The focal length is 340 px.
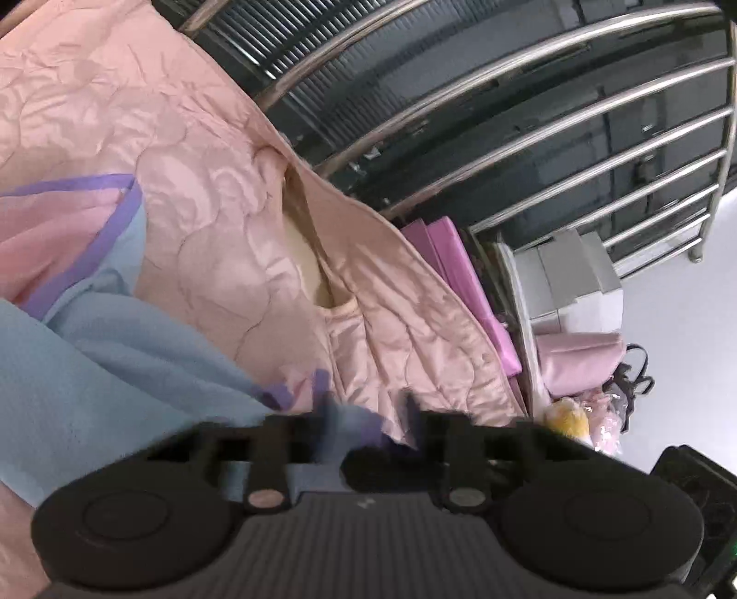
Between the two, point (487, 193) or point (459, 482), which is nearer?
point (459, 482)

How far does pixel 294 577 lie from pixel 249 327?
22.2cm

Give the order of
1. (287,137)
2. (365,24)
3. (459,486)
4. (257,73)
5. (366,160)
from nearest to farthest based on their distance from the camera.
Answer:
(459,486) → (365,24) → (257,73) → (287,137) → (366,160)

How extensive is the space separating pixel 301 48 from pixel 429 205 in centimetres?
33.5

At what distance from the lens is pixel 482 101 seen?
18.19 inches

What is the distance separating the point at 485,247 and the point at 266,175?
1.387 ft

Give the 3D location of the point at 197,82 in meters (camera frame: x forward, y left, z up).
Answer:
(0.257, 0.172, 0.232)

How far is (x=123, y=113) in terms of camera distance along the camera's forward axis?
192 mm

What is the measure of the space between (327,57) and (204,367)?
0.349 m

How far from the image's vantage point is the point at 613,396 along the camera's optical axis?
0.565m

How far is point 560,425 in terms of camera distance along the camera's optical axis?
0.388 metres

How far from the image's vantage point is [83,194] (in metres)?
0.149

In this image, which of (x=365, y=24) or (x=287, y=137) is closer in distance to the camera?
(x=365, y=24)

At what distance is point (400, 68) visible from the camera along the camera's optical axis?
44.5cm

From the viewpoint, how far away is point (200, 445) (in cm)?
7.3

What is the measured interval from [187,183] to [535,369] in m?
0.501

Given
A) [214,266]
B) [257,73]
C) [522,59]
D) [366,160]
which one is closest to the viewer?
[214,266]

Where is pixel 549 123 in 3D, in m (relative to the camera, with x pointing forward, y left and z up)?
(0.404, -0.271, 0.284)

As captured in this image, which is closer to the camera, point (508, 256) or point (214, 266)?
point (214, 266)

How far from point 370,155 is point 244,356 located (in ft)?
1.427

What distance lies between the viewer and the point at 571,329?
542 millimetres

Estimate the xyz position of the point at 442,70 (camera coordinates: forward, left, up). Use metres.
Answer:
(0.453, -0.123, 0.399)

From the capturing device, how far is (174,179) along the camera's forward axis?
0.227 m
